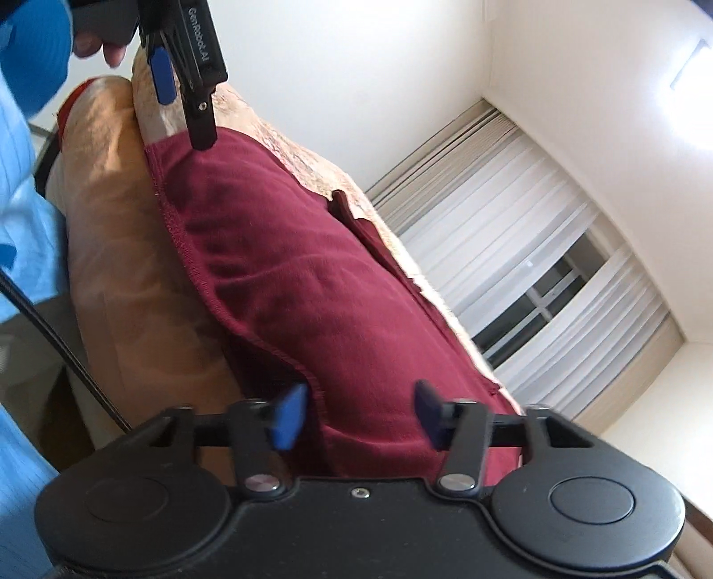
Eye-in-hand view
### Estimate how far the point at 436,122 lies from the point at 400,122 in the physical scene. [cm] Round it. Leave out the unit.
54

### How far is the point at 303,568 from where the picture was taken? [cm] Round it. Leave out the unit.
4

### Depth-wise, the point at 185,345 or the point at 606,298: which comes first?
point at 185,345

